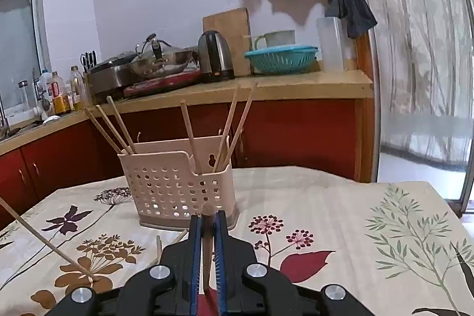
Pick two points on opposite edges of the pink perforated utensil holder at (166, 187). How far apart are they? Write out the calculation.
Real size ≈ 15.5 cm
Edges: (174, 139), (182, 229)
Size in pixels = √((182 − 174)² + (229 − 139)²) = 90 px
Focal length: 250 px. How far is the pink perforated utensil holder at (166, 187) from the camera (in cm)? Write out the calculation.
Distance from the camera = focal length × real size / size in pixels = 250 × 15.5 / 90 = 43.1 cm
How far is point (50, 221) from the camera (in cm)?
51.3
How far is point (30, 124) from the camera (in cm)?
119.2
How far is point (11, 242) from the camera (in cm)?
43.5
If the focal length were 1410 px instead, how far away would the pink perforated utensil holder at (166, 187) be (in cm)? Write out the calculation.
Distance from the camera = focal length × real size / size in pixels = 1410 × 15.5 / 90 = 242.8 cm
